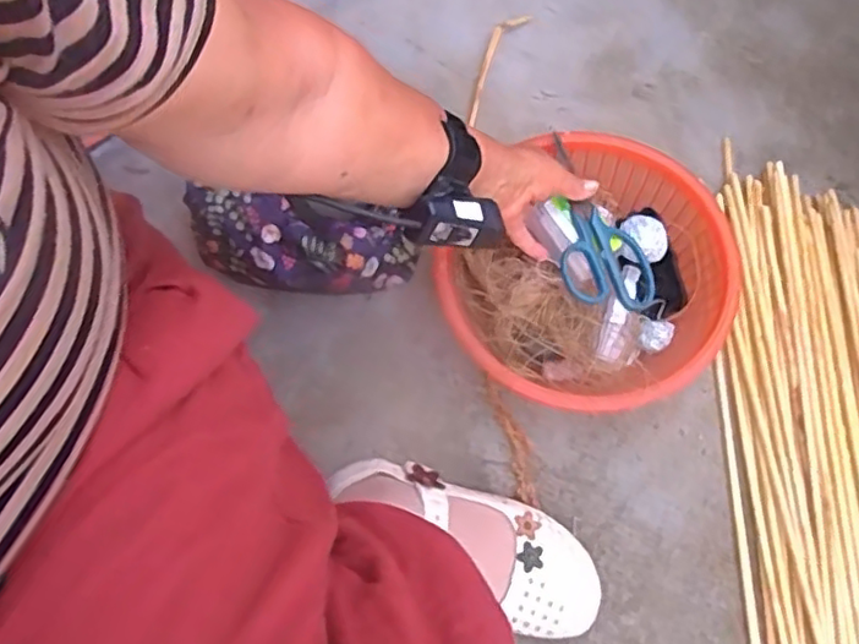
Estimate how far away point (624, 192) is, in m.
0.646
